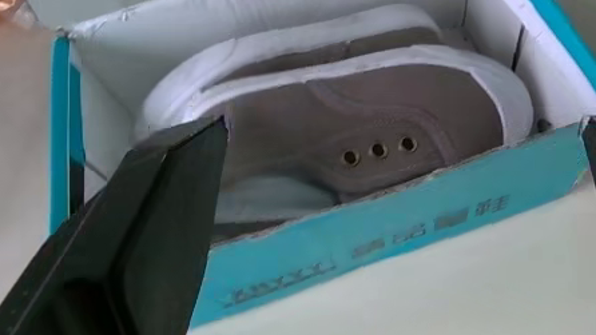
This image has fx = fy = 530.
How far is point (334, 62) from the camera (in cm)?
23.5
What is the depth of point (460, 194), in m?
0.201
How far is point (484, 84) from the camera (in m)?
0.221
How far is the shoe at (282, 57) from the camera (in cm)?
24.7
